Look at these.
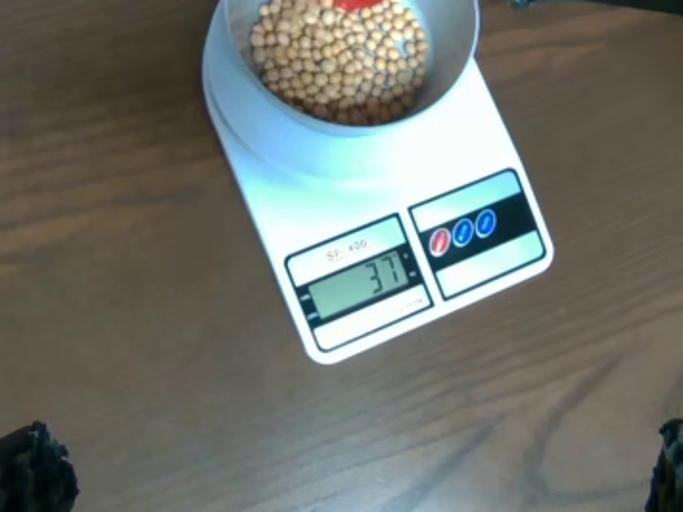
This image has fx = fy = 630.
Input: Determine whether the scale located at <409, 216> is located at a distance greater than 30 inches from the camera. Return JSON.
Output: {"estimate": false}
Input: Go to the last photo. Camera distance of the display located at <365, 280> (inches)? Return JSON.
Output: {"estimate_in": 13.3}
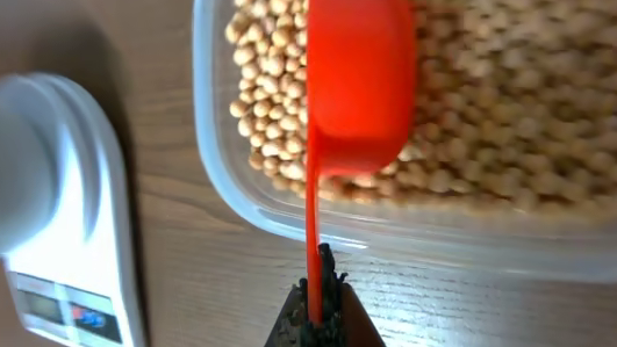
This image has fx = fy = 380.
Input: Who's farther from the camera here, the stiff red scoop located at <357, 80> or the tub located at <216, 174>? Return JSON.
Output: {"estimate": "tub"}
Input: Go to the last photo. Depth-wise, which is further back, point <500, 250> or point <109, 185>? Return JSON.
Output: {"estimate": "point <109, 185>"}
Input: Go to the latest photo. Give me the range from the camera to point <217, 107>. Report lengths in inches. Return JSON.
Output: {"estimate_in": 5.7}
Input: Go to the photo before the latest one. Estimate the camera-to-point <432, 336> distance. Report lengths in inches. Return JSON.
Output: {"estimate_in": 14.0}
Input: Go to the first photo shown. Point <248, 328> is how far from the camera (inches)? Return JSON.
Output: {"estimate_in": 13.6}
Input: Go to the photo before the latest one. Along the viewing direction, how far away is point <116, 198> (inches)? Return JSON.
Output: {"estimate_in": 13.7}
